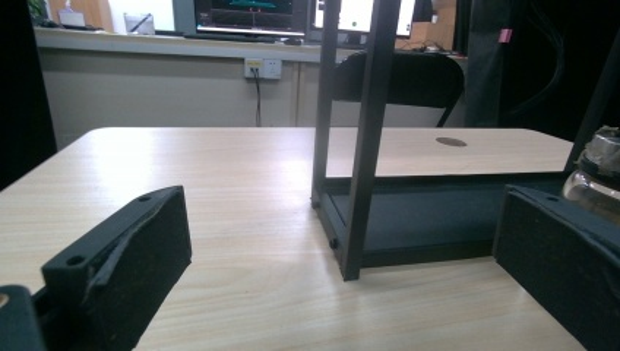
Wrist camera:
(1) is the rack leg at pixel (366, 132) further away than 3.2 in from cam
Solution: Yes
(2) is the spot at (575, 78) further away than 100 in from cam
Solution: No
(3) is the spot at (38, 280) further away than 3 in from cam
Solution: Yes
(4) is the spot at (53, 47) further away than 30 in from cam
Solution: Yes
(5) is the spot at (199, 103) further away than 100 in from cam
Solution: No
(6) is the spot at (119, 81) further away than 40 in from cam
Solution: Yes
